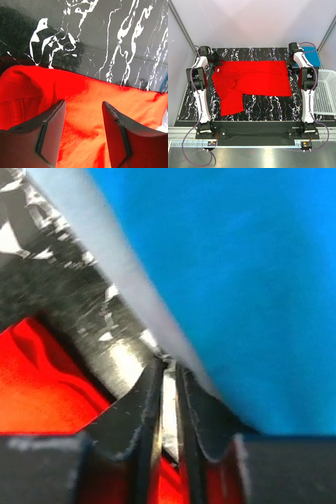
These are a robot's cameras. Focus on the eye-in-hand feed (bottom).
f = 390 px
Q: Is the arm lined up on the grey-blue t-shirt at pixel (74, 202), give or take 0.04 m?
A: No.
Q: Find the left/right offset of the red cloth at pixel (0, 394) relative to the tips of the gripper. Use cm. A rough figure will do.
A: Left 7 cm.
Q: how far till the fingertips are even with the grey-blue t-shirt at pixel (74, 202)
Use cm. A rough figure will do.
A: 4 cm.
